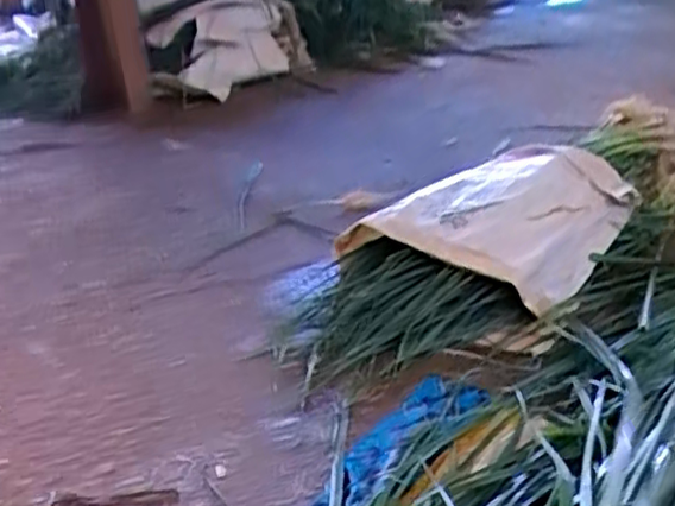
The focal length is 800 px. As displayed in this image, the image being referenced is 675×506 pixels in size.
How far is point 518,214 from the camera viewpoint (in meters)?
1.470

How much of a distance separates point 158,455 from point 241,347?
11.53 inches

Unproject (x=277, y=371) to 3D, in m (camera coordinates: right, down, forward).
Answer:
(-0.097, 0.191, 1.284)

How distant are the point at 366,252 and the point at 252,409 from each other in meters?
0.416

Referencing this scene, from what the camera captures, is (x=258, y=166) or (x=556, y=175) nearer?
(x=556, y=175)

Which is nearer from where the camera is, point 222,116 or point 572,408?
point 572,408

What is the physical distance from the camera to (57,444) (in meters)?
1.167

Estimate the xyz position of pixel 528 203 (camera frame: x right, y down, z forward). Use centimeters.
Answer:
(35.6, -9.2, 149.4)

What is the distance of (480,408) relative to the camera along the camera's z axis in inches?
45.20

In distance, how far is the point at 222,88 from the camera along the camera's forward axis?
2.850 metres

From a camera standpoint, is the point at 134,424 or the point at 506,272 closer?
the point at 134,424

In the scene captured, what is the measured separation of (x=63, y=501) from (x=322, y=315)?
21.30 inches

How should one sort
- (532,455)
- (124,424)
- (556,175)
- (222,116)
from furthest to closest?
(222,116) → (556,175) → (124,424) → (532,455)

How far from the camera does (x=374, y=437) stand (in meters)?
1.119

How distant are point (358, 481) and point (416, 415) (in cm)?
16.8

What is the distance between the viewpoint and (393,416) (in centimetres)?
116.3

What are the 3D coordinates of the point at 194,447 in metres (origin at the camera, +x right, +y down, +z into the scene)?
(-0.202, 0.274, 1.122)

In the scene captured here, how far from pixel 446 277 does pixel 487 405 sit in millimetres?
302

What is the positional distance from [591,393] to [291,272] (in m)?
0.683

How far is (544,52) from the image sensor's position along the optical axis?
8.614ft

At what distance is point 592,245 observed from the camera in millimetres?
1471

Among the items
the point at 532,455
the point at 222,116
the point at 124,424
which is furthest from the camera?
the point at 222,116

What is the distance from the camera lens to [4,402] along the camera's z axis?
124.7 cm
